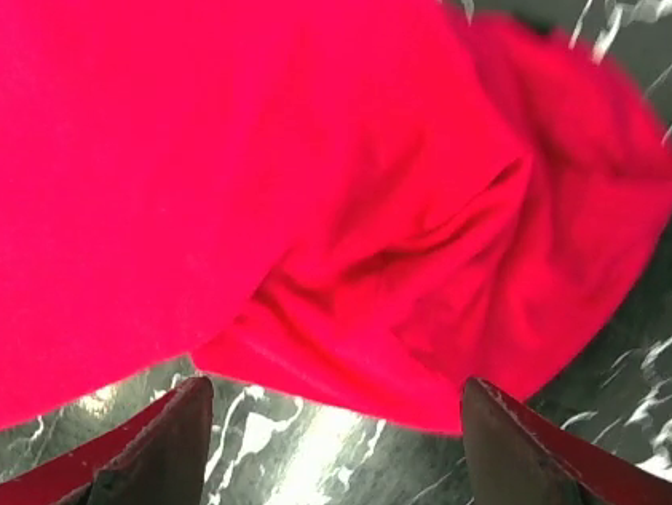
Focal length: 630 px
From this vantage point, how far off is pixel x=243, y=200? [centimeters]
26.0 cm
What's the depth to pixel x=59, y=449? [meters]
0.303 m
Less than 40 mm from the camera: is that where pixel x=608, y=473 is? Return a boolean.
False
